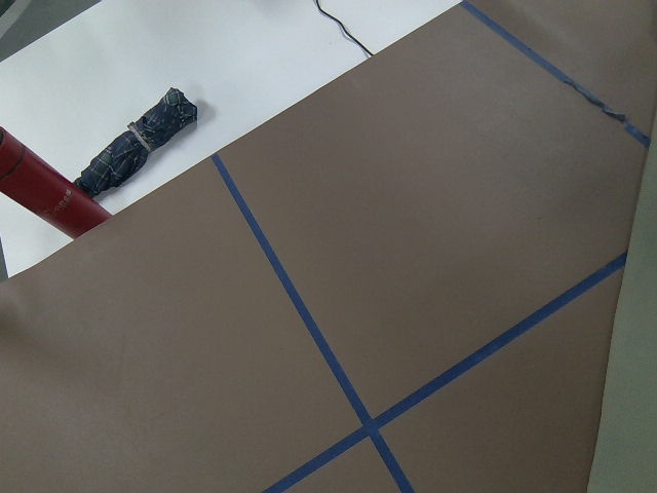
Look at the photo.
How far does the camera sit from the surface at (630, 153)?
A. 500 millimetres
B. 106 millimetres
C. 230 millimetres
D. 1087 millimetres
A
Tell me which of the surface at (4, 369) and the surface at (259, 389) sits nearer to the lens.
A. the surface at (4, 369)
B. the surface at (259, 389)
B
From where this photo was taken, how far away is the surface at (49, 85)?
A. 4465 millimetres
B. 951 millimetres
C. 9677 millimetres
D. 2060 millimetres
B
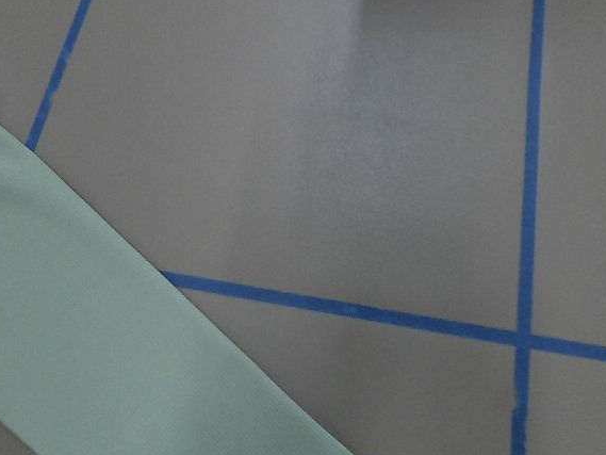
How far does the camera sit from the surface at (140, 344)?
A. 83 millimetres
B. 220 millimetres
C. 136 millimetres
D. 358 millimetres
D
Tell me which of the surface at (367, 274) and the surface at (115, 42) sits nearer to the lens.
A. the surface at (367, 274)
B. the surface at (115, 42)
A
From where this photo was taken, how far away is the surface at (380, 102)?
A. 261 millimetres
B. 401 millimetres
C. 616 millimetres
B
